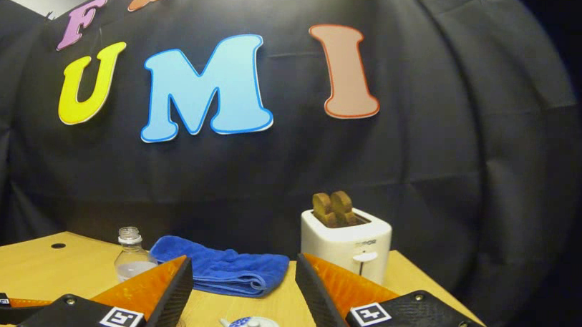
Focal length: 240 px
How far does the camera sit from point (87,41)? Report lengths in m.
0.484 meters from the camera.
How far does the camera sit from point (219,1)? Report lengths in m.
0.551 meters from the camera.
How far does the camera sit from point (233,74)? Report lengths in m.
0.529 meters from the camera.
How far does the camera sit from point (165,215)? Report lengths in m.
0.527 meters from the camera.
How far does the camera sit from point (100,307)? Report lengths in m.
0.049 meters from the camera.
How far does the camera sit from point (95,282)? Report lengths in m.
0.297 meters from the camera.
